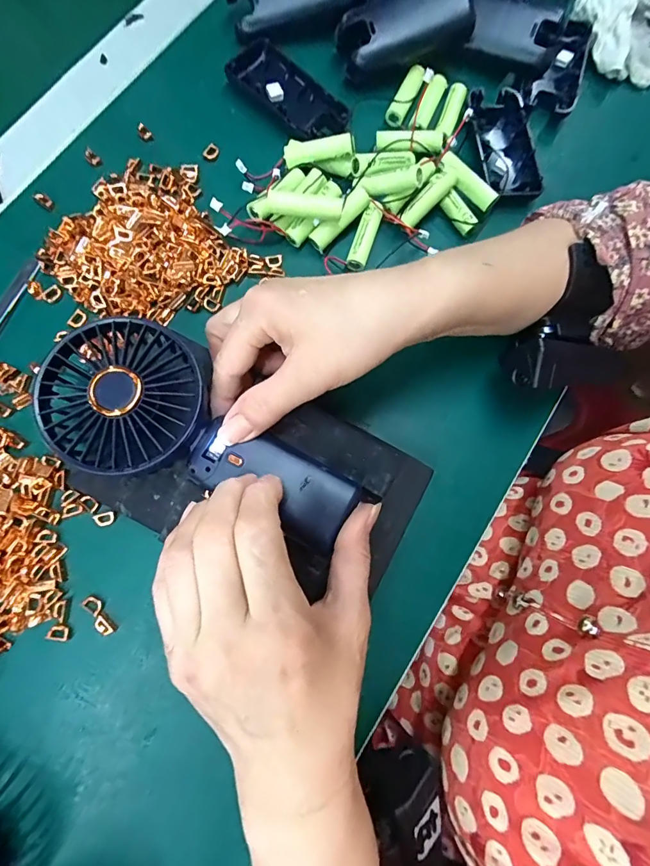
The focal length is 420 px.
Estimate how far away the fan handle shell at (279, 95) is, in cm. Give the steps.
Opposite edges: (239, 52), (337, 134)
Real size ≈ 9.7 cm
Apparent size = √((337 - 239)² + (134 - 52)²) = 128 px
Distance = focal length · real size / apparent size = 420 · 9.7 / 128 = 31.8 cm
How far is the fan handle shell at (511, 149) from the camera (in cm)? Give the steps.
Opposite edges: (505, 87), (533, 198)
Real size ≈ 8.7 cm
Apparent size = √((533 - 505)² + (198 - 87)²) = 114 px
Distance = focal length · real size / apparent size = 420 · 8.7 / 114 = 32.1 cm
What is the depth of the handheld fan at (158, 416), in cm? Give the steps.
Opposite edges: (65, 338), (328, 554)
Real size ≈ 18.9 cm
Apparent size = √((328 - 65)² + (554 - 338)²) = 340 px
Distance = focal length · real size / apparent size = 420 · 18.9 / 340 = 23.3 cm
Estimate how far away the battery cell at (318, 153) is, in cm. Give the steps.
Opposite edges: (283, 156), (353, 140)
Real size ≈ 5.2 cm
Apparent size = √((353 - 283)² + (156 - 140)²) = 72 px
Distance = focal length · real size / apparent size = 420 · 5.2 / 72 = 30.3 cm
